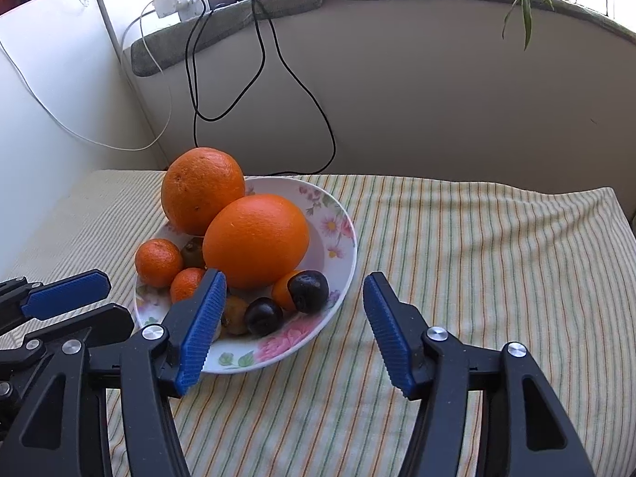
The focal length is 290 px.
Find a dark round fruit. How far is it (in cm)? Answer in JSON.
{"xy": [309, 288], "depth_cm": 15.8}
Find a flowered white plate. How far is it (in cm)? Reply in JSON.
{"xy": [333, 246], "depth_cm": 19.9}
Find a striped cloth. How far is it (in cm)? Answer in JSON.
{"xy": [309, 433], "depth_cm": 12.6}
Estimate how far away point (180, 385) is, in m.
0.061
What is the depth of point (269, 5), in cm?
34.9
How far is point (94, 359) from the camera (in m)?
0.063
